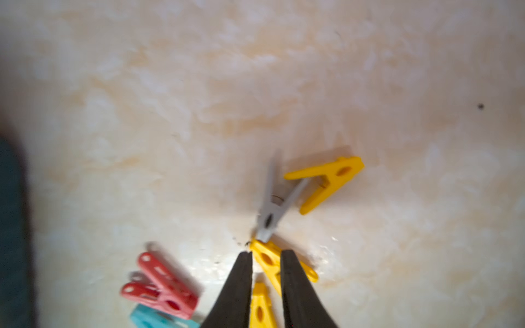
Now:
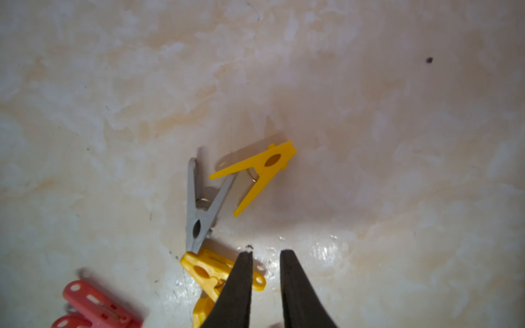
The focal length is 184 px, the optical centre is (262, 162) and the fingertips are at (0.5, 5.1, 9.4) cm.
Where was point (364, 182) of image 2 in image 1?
[412, 201]
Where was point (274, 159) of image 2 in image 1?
[344, 171]
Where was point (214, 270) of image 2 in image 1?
[279, 259]
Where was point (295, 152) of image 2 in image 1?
[363, 168]
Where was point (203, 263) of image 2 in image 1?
[270, 252]
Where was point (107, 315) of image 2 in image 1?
[173, 287]
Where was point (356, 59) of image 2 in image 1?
[420, 95]
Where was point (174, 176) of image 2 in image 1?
[249, 171]
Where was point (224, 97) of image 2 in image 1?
[304, 109]
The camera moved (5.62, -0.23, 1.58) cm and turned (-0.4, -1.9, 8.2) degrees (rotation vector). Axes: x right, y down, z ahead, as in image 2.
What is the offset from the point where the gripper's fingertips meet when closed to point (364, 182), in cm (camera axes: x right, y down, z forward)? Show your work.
In image 1: (412, 201)
Lens distortion: small
With the camera's turn undone = (412, 201) rotated by (0.4, 1.9, -8.2) degrees = (426, 178)
Parallax in x = 426 − 364 = 62 px
Pixels from centre = 426 − 262 = 164 px
Depth = (focal length × move right − pixels from centre × move ahead) ÷ parallax = (184 × 5.62 − 164 × 1.58) ÷ 62 = (1034.08 − 259.12) ÷ 62 = 774.96 ÷ 62 = 12.5 cm
Right of the camera ≈ 7.0 cm
Down from the camera ≈ 1.2 cm
Offset = (right, down, depth) − fingertips = (7.0, 1.2, 12.5) − (0.5, 5.1, 9.4) = (6.5, -3.9, 3.1) cm
If I closed now, would that point be between the fingertips? no
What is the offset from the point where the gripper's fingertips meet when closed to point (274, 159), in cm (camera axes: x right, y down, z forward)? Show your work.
In image 1: (344, 171)
Lens distortion: small
With the camera's turn undone = (344, 171) rotated by (0.4, 1.9, -8.2) degrees = (352, 157)
Parallax in x = 352 − 274 = 78 px
Pixels from centre = 352 − 262 = 90 px
Depth = (focal length × move right − pixels from centre × move ahead) ÷ parallax = (184 × 5.62 − 90 × 1.58) ÷ 78 = (1034.08 − 142.2) ÷ 78 = 891.88 ÷ 78 = 11.4 cm
Right of the camera = (x − centre x) × depth ÷ focal length = (274 − 262) × 11.4 ÷ 184 = 0.7 cm
Down from the camera = (y − centre y) × depth ÷ focal length = (159 − 162) × 11.4 ÷ 184 = -0.2 cm
Offset = (right, down, depth) − fingertips = (0.7, -0.2, 11.4) − (0.5, 5.1, 9.4) = (0.2, -5.3, 2.0) cm
If I closed now, would that point be between the fingertips? no
